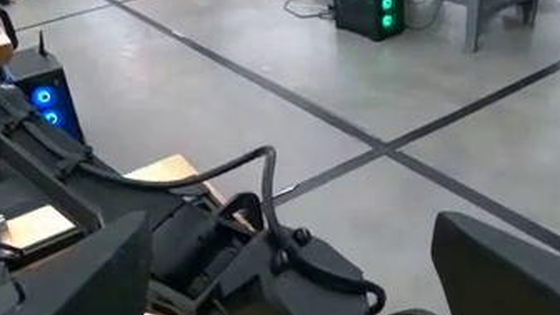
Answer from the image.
Query: Is pixel 50,162 more distant from the camera than 0.53 m?
Result: no
Query: Estimate the distance that separates pixel 525,124 and pixel 50,162. Round it.
Result: approximately 2.6 m
Query: From the camera, how far is pixel 525,124? Round it.
Result: approximately 2.6 m
Query: How far off is pixel 19,62 from whoever took this picture? Round it.
Result: approximately 2.6 m
Query: How far from the camera would you say pixel 80,44 is? Round it.
Result: approximately 4.1 m
Query: Which is the more faraway one, pixel 145,144 or pixel 57,314?
Result: pixel 145,144
Query: What is the distance between the camera and pixel 369,160? Round it.
Result: approximately 2.5 m
